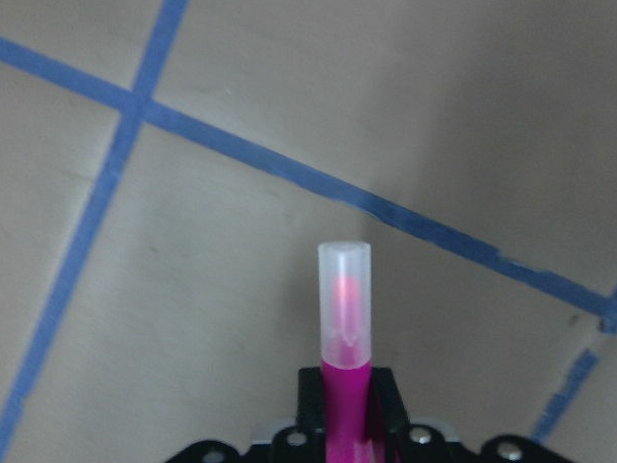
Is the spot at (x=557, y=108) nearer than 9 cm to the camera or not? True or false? false
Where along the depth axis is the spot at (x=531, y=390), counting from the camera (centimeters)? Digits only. 22.9
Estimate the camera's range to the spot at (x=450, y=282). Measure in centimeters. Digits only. 22.0
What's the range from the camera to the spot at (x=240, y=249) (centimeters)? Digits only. 21.9
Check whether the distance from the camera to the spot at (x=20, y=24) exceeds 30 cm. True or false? false
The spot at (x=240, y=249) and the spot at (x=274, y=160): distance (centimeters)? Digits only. 4.4
